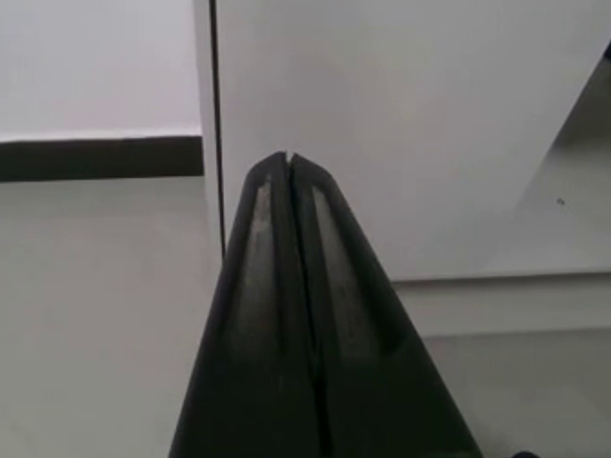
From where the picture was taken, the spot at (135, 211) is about 0.629 m away.
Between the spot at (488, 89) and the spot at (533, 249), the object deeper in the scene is the spot at (533, 249).
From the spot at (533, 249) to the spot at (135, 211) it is 0.392 m.
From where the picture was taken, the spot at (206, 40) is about 0.279 m away.
